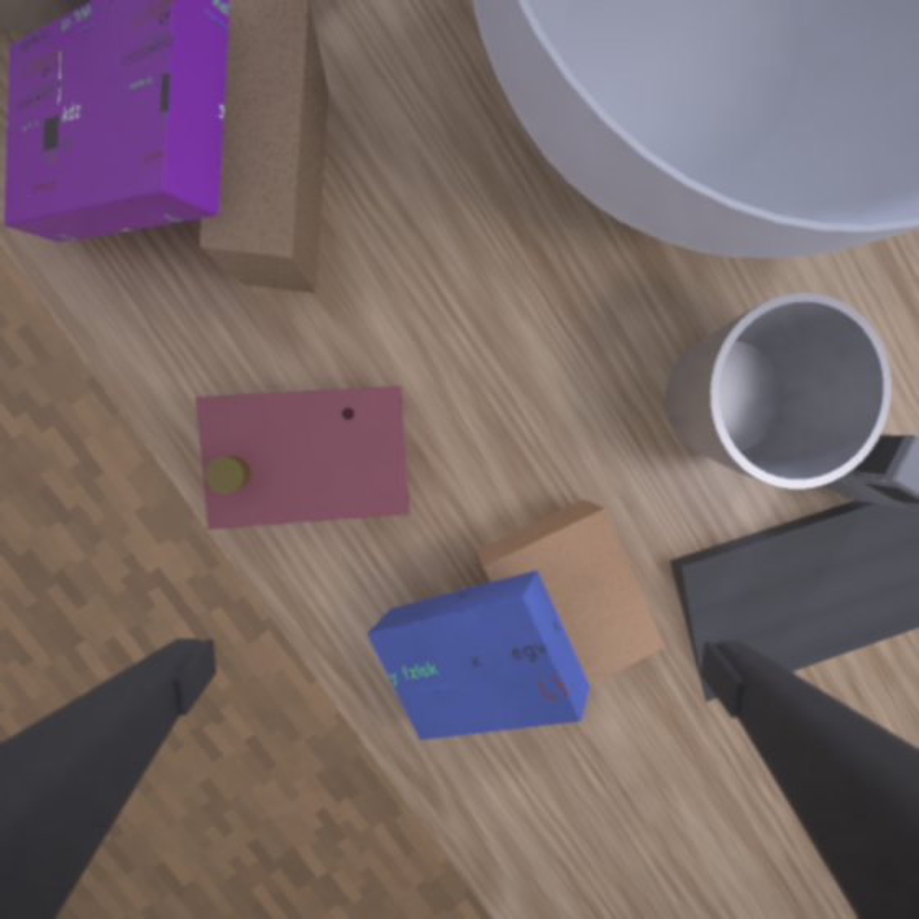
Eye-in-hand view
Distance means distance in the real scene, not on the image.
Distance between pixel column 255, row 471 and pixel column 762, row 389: 10 in
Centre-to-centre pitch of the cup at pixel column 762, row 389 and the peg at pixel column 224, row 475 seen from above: 9 in
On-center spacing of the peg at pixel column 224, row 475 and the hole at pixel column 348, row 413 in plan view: 2 in
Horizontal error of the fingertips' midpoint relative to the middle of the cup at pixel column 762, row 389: 6 in
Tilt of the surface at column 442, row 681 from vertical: 59°
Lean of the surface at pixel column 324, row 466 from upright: 90°
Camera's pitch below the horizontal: 83°
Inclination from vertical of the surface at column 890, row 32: 45°
